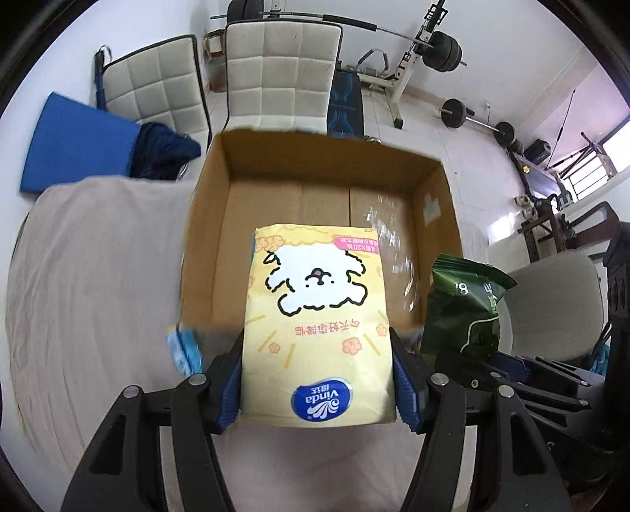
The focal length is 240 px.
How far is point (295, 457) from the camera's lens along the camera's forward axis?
0.863ft

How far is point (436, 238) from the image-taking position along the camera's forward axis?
0.33 meters

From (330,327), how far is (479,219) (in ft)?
5.52

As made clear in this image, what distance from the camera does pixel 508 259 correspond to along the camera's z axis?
1.30m

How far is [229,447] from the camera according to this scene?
0.826 feet

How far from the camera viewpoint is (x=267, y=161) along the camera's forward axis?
1.066 feet

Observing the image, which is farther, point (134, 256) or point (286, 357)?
point (134, 256)

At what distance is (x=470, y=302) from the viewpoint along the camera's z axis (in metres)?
0.12

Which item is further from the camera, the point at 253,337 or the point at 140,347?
the point at 140,347

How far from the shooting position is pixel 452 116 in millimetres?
1474

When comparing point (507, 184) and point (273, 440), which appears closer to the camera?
point (273, 440)

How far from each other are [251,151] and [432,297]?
29.5cm

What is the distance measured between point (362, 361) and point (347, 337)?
11 mm

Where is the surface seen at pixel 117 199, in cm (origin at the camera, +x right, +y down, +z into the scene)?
(-36.0, -11.9, 31.1)

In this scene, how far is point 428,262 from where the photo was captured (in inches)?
13.53

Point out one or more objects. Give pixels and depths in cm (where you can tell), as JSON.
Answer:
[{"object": "open brown cardboard box", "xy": [323, 189], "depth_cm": 37.2}, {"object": "white cartoon dog", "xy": [318, 294], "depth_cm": 8.9}, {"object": "grey cloth-covered tabletop", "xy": [91, 276]}]

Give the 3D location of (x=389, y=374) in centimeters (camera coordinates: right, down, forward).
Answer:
(2.7, 4.0, 8.1)

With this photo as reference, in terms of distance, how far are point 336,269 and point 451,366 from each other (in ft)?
0.32
